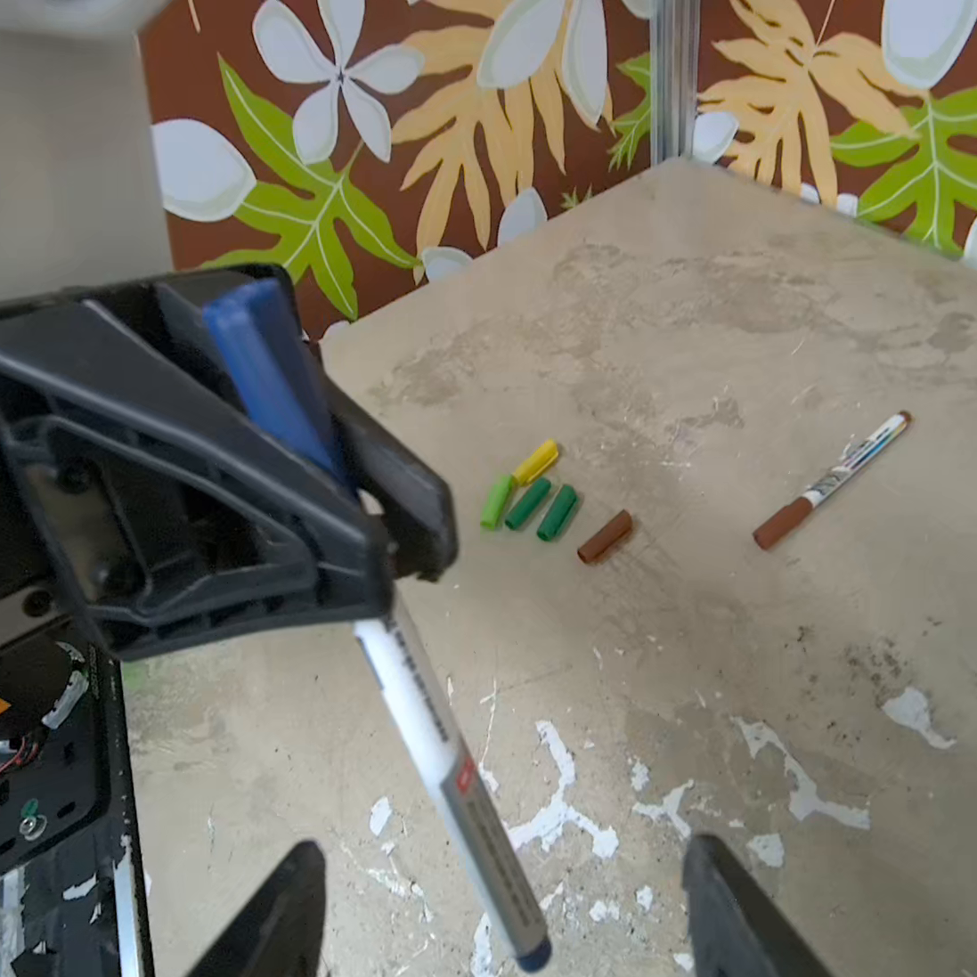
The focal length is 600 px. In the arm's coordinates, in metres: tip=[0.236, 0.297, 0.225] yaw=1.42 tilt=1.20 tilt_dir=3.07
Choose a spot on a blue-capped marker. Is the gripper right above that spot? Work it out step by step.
Blue-capped marker: at (427, 731)
Where the gripper would land: (530, 927)
Offset right in the image ≈ -0.012 m
Offset up in the image ≈ 0.023 m
Image right, in the arm's axes = (cos(yaw), sin(yaw)) = (cos(1.42), sin(1.42)) = (0.150, 0.989)
Image up, in the arm's axes = (-sin(yaw), cos(yaw)) = (-0.989, 0.150)
Move = offset right · image right + offset up · image up = -0.012 · (0.150, 0.989) + 0.023 · (-0.989, 0.150) = (-0.025, -0.008) m
New position = tip + move = (0.236, 0.297) + (-0.025, -0.008) = (0.211, 0.289) m
Distance to move = √((-0.025)² + (-0.008)²) = 0.026 m
Lined up (within 0.02 m)? 0.026 ≥ 0.02, so no
